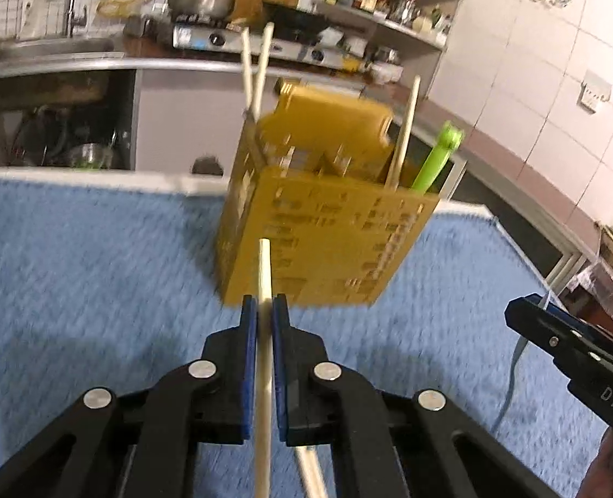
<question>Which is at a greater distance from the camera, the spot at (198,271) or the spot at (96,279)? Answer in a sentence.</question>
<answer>The spot at (198,271) is deeper.</answer>
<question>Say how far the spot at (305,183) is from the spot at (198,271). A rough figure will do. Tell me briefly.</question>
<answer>Approximately 5 inches.</answer>
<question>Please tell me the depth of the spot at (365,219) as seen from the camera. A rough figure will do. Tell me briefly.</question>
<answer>About 10 inches.</answer>
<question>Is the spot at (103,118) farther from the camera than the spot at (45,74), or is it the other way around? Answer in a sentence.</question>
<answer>The spot at (103,118) sits farther back.</answer>
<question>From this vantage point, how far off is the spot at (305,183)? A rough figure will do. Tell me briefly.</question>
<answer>Close to 8 inches.</answer>
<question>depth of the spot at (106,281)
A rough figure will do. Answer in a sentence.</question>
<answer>The spot at (106,281) sits about 9 inches away.</answer>
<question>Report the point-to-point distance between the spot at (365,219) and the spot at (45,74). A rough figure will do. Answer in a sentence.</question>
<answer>My estimate is 38 inches.</answer>
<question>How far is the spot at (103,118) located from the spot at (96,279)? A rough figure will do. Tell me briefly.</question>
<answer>Close to 49 inches.</answer>
